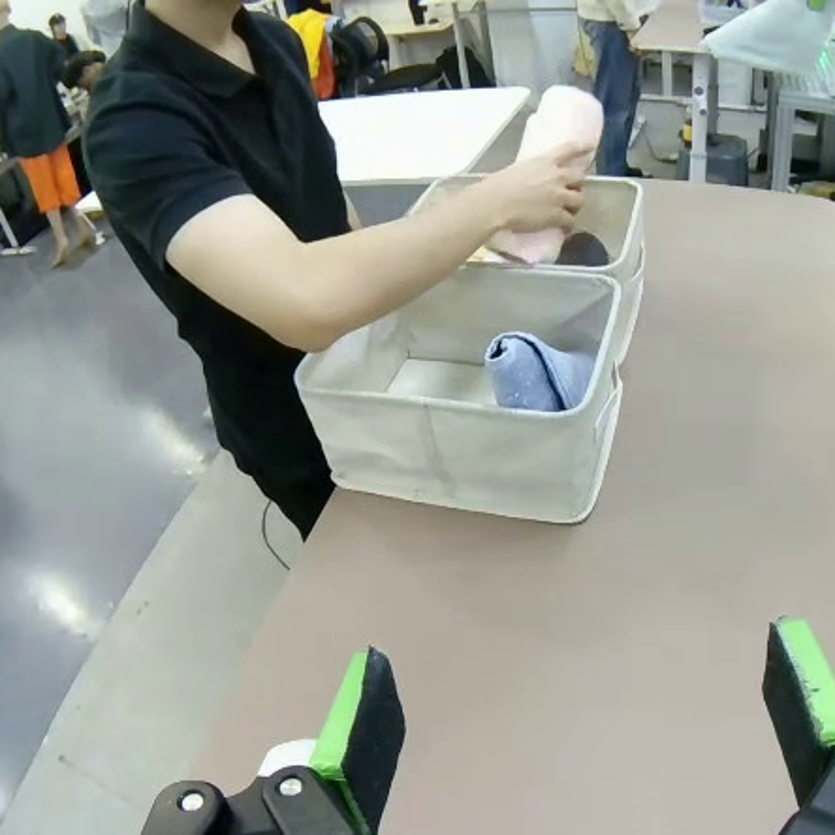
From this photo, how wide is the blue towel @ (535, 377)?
5.8 cm

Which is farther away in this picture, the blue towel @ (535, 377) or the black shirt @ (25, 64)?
the black shirt

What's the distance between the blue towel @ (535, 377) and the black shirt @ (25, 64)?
380.0 cm

